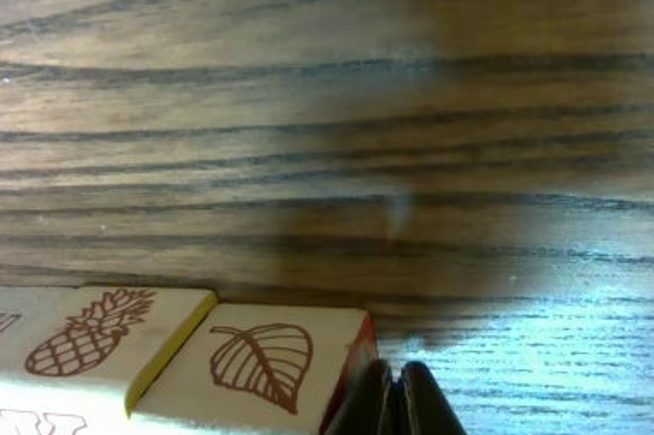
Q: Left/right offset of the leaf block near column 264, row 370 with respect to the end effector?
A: Left by 2.0 centimetres
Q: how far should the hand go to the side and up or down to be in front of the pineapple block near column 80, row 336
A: Left by 5.4 centimetres, up by 0.8 centimetres
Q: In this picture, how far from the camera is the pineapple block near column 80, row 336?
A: 9.6 centimetres
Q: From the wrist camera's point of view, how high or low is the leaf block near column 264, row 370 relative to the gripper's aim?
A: Up by 0.8 centimetres
